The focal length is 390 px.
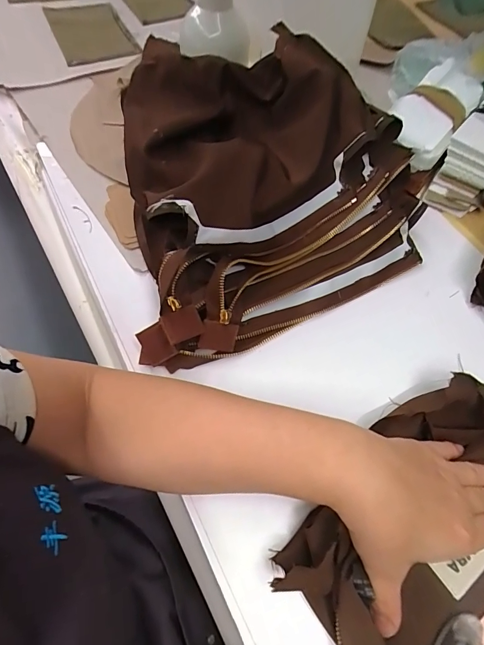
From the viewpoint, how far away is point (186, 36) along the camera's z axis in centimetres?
51.2

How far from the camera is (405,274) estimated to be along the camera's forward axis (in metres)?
0.422

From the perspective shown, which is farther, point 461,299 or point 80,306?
point 80,306

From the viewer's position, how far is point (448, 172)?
46.3cm

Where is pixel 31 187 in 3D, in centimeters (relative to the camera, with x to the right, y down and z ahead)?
(-28.3, -18.2, 52.0)

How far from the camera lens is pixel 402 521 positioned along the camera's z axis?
0.239 meters

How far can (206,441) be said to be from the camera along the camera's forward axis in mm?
259

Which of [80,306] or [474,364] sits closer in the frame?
[474,364]

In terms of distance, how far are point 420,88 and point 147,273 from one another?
0.412m

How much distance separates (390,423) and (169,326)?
0.204 metres

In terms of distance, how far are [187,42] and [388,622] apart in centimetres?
65.7

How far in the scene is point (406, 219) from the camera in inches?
16.87

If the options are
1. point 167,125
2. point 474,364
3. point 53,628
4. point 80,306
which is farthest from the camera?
point 80,306

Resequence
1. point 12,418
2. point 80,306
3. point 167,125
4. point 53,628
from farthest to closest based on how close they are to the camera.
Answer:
point 80,306
point 167,125
point 12,418
point 53,628

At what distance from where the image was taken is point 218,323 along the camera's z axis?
35.0 centimetres

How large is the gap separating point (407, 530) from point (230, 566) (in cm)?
13.8

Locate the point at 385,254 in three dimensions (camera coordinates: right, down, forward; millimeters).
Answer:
(155, -73, 418)

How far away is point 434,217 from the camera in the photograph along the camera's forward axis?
1.505 feet

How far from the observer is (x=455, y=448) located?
330mm

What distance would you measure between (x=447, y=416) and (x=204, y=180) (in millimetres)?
287

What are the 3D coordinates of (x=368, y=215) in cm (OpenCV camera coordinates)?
(14.0, -11.8, 42.8)

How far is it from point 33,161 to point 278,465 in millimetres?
497
